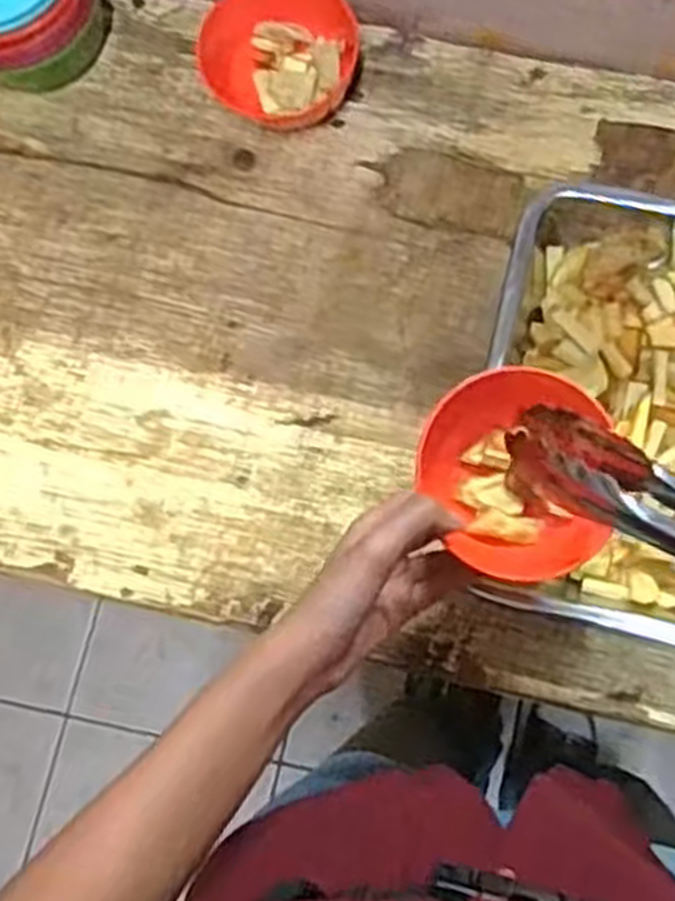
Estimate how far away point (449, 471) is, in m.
0.512
